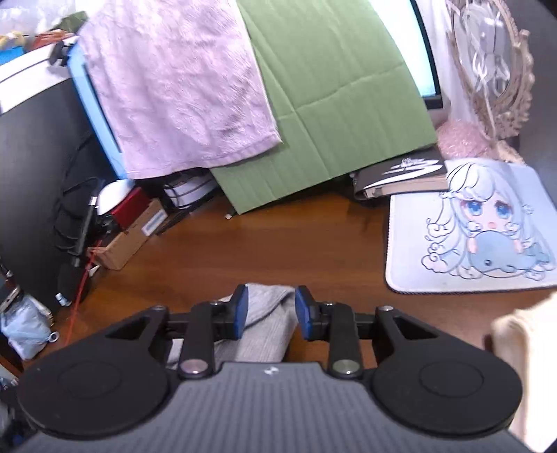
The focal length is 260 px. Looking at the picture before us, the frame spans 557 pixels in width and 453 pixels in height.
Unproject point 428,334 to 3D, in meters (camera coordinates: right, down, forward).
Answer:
(0.050, 0.033, 0.067)

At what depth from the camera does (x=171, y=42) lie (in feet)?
0.88

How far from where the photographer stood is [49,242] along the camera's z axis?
0.39 meters

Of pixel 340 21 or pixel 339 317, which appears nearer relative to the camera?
pixel 339 317

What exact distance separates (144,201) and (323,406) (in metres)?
0.50

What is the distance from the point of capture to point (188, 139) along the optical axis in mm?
346

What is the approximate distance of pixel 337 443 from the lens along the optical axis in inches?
1.29

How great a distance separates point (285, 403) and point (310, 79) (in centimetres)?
29.6

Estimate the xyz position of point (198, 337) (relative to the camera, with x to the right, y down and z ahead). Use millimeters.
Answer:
(-22, 32, 72)

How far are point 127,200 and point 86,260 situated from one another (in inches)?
5.67

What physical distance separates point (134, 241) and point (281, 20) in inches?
17.09

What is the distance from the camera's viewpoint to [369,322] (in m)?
0.09

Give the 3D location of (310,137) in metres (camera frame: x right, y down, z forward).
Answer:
(0.046, -0.112, 0.296)

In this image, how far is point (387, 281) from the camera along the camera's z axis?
0.20 meters

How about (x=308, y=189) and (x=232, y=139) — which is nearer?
(x=232, y=139)

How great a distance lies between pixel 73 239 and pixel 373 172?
547 mm

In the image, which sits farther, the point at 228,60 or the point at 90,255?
the point at 90,255

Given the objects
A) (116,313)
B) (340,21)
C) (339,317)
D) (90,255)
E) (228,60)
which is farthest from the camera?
(90,255)

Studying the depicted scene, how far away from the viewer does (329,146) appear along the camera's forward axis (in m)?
0.29

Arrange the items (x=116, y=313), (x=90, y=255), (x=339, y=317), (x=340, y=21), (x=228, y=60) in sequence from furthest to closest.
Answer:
(x=90, y=255) → (x=116, y=313) → (x=228, y=60) → (x=340, y=21) → (x=339, y=317)

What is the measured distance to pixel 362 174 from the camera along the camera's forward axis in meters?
0.29

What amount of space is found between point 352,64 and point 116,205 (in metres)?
0.43

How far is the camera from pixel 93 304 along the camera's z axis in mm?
358
